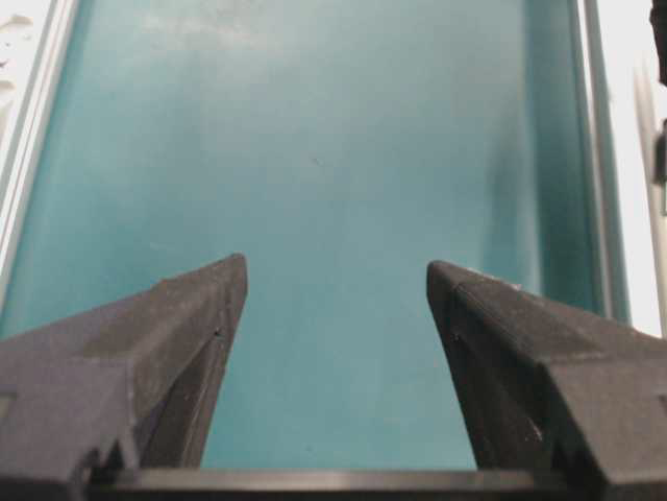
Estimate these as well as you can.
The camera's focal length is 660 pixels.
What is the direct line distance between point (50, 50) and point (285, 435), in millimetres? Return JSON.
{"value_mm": 190}
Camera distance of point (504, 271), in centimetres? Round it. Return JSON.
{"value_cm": 28}
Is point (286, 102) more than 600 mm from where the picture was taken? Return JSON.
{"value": false}
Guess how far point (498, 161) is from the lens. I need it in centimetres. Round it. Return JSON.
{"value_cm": 30}
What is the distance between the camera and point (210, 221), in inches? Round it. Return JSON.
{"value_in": 11}
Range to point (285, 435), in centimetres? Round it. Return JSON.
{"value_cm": 25}
